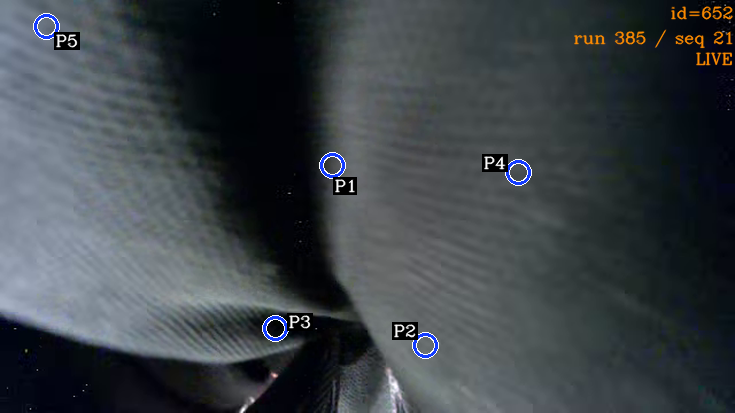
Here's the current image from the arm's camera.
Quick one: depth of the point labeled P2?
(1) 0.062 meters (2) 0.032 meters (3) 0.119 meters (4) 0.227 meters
1
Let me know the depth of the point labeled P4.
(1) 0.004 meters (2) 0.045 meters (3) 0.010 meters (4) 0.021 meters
2
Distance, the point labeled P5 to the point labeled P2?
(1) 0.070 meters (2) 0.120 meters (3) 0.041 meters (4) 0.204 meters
1
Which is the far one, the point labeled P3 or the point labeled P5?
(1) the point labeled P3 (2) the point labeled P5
1
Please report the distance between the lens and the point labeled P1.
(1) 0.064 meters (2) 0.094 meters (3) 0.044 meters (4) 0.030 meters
1
